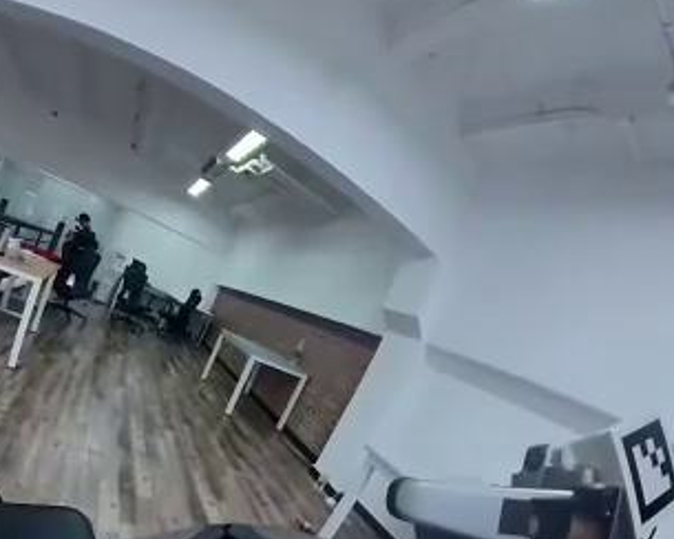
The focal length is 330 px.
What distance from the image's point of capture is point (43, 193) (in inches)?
186.48

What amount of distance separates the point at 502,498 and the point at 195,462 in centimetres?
223.8

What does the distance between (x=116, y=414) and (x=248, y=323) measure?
3.441m

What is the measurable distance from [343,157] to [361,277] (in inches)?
69.06

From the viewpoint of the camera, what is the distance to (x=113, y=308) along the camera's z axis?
4.874 meters

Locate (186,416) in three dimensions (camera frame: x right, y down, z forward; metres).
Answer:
(-1.275, 1.265, 2.493)

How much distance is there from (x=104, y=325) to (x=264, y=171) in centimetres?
318.2

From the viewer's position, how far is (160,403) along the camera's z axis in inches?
96.54

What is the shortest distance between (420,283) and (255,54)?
1972 mm

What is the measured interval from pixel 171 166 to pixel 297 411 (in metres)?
5.032

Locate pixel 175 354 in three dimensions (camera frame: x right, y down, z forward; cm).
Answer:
(-244.7, 125.0, 458.4)

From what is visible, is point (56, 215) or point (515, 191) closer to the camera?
point (515, 191)

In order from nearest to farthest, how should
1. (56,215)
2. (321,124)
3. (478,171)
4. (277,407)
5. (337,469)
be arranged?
1. (321,124)
2. (337,469)
3. (478,171)
4. (277,407)
5. (56,215)

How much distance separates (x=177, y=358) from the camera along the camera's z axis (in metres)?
4.375

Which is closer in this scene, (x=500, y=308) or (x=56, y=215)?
(x=500, y=308)

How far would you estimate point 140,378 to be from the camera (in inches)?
110.20

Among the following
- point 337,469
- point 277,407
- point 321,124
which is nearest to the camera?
point 321,124

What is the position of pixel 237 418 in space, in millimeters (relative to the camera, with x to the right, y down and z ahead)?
(-991, 1550, 3135)

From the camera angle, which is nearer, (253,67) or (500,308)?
(253,67)

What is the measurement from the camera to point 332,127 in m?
2.232

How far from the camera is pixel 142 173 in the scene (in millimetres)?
5573

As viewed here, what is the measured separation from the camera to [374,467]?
1.473 m

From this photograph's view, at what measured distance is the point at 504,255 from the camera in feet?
8.455
